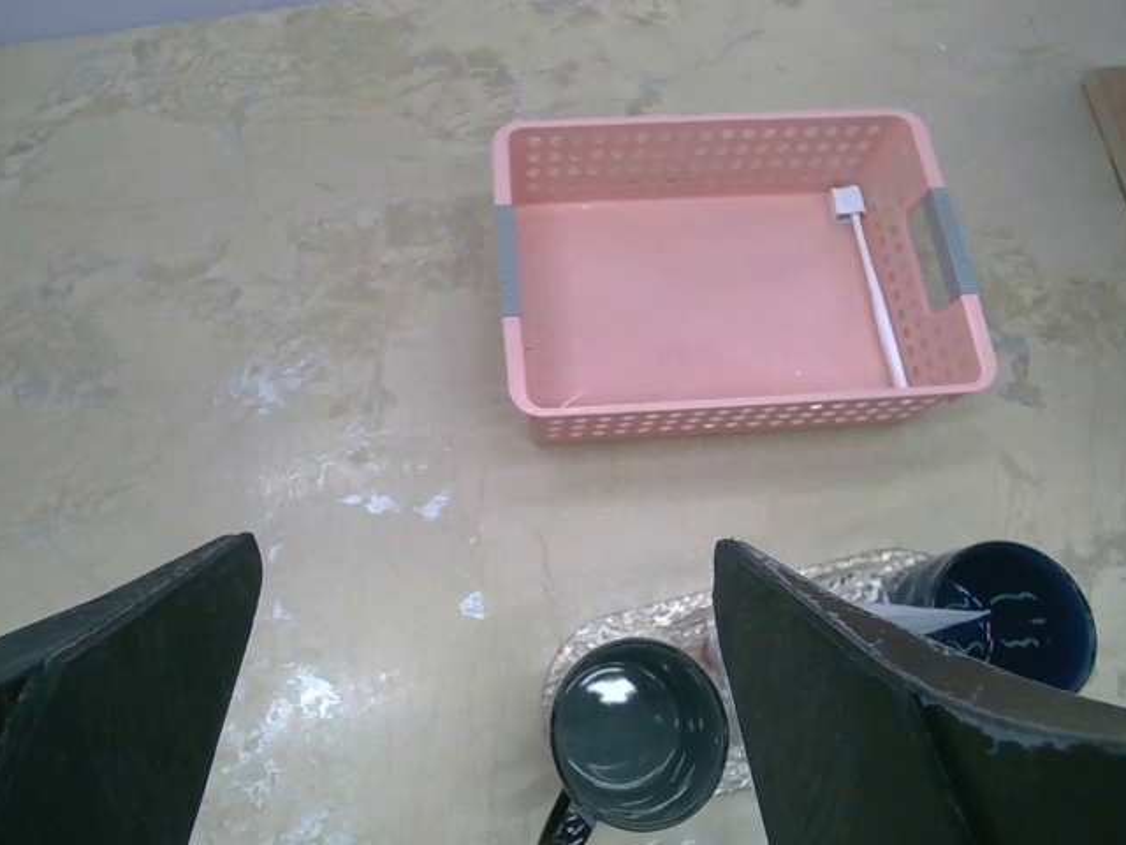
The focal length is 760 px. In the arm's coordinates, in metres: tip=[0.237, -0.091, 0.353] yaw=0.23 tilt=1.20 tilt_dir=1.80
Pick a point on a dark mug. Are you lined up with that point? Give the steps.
Dark mug: at (639, 726)
Spot straight below the gripper: (500, 661)
Offset right in the image ≈ 0.079 m
Offset up in the image ≈ -0.037 m
Image right, in the arm's axes = (cos(yaw), sin(yaw)) = (cos(0.23), sin(0.23)) = (0.974, 0.228)
Image up, in the arm's axes = (-sin(yaw), cos(yaw)) = (-0.228, 0.974)
Move = offset right × image right + offset up × image up = 0.079 × (0.974, 0.228) + (-0.037) × (-0.228, 0.974) = (0.085, -0.018) m
New position = tip + move = (0.237, -0.091) + (0.085, -0.018) = (0.322, -0.109) m
Length of the move = √(0.085² + (-0.018)²) = 0.087 m
Lined up (within 0.02 m)? 0.087 ≥ 0.02, so no
